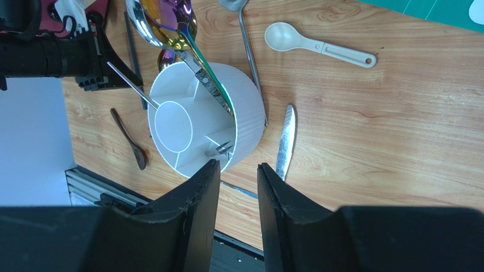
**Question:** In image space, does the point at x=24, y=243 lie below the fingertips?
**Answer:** yes

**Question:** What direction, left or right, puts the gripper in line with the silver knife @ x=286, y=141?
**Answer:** right

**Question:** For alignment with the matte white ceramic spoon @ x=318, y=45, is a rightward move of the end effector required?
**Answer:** yes

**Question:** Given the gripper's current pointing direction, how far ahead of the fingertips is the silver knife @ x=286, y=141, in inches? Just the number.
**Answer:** 5.0

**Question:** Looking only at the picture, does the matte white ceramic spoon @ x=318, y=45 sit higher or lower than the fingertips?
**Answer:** higher

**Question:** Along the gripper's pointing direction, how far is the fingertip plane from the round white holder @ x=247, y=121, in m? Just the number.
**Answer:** 0.111

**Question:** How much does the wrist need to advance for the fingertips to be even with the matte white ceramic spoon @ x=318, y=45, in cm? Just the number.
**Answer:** 17.7

